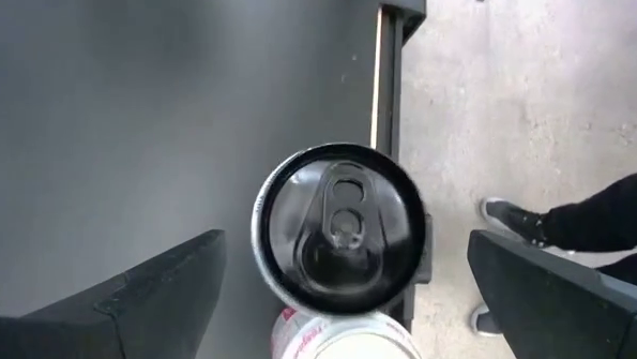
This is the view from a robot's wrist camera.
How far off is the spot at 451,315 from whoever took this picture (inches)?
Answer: 36.5 in.
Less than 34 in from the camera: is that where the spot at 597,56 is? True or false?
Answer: False.
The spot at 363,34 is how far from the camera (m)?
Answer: 0.283 m.
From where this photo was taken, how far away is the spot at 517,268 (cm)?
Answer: 8.2 cm.
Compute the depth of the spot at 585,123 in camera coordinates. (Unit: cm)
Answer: 108.9 cm.
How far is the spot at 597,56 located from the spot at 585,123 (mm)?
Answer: 245 mm.
